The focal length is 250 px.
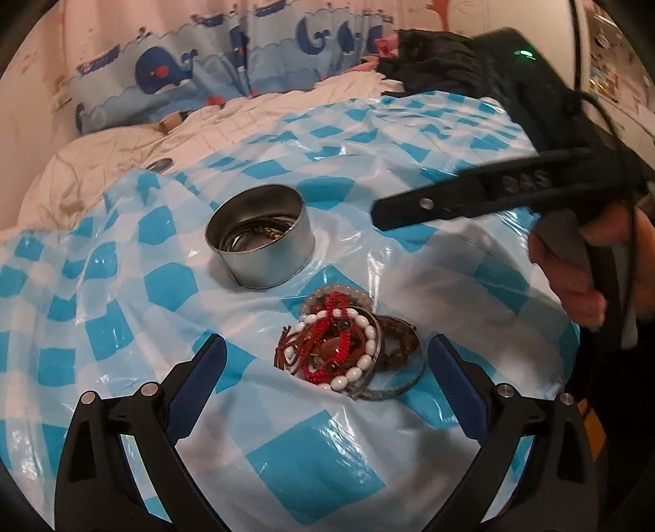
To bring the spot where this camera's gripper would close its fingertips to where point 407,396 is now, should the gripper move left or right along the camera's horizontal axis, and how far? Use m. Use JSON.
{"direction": "right", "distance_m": 0.049}

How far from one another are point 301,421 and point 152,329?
0.514 feet

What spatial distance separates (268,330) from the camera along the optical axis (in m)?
0.19

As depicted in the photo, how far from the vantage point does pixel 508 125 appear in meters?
0.48

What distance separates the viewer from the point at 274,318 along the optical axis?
0.20 meters

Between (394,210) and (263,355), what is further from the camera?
(263,355)

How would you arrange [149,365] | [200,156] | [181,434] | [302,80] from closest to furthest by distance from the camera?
[181,434] → [149,365] → [200,156] → [302,80]

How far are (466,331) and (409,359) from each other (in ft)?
0.15

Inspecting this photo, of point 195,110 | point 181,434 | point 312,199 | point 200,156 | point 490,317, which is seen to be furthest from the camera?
point 195,110

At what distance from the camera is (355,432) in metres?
0.11

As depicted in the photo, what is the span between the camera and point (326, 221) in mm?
264

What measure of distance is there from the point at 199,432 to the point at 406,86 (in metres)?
1.08

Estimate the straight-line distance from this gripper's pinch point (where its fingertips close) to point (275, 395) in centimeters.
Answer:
5.1

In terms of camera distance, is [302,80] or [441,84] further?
[302,80]

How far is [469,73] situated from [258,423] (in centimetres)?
108.4

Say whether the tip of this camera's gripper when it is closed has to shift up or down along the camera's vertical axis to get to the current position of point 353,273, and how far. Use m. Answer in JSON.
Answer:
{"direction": "up", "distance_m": 0.029}

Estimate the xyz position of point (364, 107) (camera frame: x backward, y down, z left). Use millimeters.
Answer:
(-539, -400, -97)

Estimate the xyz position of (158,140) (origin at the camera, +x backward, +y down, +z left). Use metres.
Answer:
(-0.653, -0.434, 0.580)

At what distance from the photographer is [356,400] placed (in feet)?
0.44

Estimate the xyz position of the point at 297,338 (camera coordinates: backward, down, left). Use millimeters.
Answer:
(-164, 48, 19)

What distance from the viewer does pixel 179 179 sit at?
1.373ft

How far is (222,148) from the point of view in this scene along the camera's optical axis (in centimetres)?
53.5

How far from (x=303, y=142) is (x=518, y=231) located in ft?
1.27

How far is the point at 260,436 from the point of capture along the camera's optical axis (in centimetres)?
11.3

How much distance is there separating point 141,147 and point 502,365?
3.457 ft

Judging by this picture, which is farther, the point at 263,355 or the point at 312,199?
the point at 312,199

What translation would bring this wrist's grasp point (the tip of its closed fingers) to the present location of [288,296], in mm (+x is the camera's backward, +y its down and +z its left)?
(-76, -9, 31)
